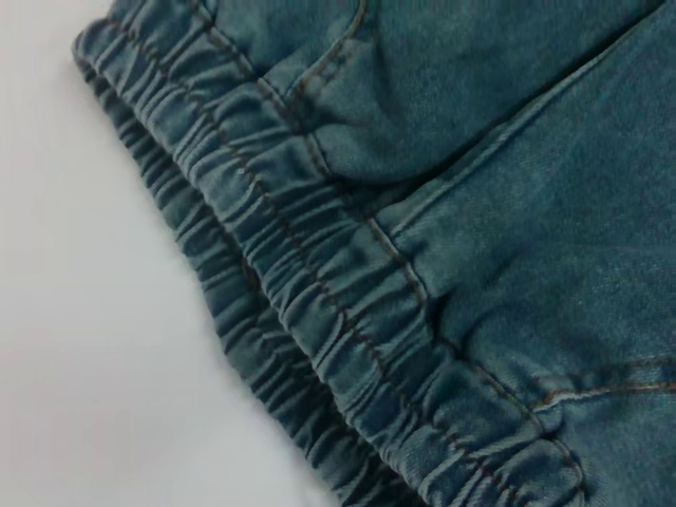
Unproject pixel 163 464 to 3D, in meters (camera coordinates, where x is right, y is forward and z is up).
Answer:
(-0.061, 0.234, -0.075)

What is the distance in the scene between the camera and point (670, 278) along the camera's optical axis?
23.4cm

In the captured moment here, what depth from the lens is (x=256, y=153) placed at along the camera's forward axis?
236mm

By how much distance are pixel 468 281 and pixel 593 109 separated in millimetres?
76

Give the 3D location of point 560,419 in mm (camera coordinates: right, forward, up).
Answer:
(79, 225, -57)

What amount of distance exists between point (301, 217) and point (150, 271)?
6.1 cm

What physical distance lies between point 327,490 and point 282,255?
85mm

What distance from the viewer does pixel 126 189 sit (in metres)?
0.248

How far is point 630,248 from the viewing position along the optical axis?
0.237m

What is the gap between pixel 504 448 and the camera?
8.66 inches

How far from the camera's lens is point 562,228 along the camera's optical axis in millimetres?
239

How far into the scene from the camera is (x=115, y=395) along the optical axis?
23.9 cm

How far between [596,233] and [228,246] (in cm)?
13.6

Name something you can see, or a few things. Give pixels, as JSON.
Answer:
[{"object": "puckered elastic band", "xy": [318, 306]}]

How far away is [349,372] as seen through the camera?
225 millimetres
